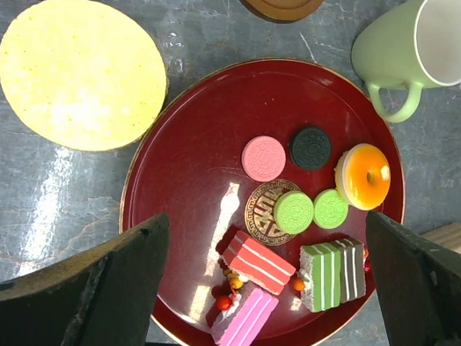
**Question:** In a horizontally flipped copy of this photo, which side would the orange iced donut be on compared with the yellow disc, left or right?
**Answer:** left

**Question:** If the frame were rotated by one half-turn, where would the yellow disc sit relative to the orange iced donut, left or right?
**Answer:** right

**Question:** Which of the yellow disc or the orange iced donut has the larger y coordinate if y increases downward in the image?
**Answer:** the orange iced donut

